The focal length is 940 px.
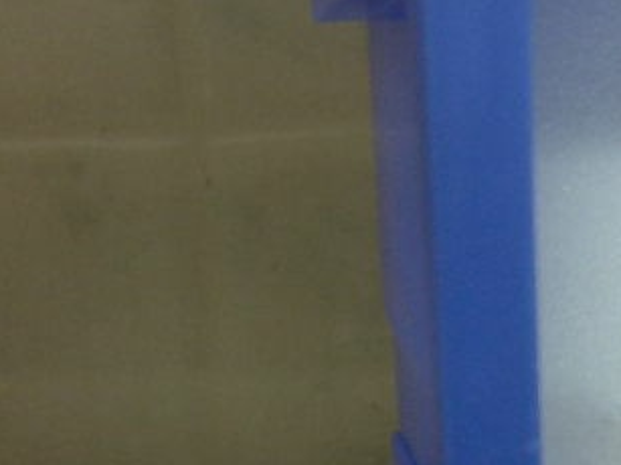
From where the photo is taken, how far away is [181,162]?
0.367 metres

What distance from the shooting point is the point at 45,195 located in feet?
1.222

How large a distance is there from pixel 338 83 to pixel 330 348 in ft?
0.346

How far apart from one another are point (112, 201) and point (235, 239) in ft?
0.160

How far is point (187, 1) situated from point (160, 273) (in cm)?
10.4

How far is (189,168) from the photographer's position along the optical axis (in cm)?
36.7

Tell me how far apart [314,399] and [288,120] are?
0.114m

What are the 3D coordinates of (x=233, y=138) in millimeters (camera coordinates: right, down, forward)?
(-29, -36, 364)

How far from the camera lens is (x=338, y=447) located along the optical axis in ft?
1.270

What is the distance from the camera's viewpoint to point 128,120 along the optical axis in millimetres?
365

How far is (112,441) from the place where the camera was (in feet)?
1.283

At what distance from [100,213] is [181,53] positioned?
0.069m

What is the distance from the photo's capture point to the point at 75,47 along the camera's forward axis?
36.1 cm

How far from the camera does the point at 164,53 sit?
359 mm

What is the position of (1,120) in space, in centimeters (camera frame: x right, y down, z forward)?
(-11.4, -4.2, 36.8)

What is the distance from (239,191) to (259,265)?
31 mm

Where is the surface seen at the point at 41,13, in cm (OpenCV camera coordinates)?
(-9.7, -8.0, 35.9)

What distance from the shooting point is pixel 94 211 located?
373 millimetres
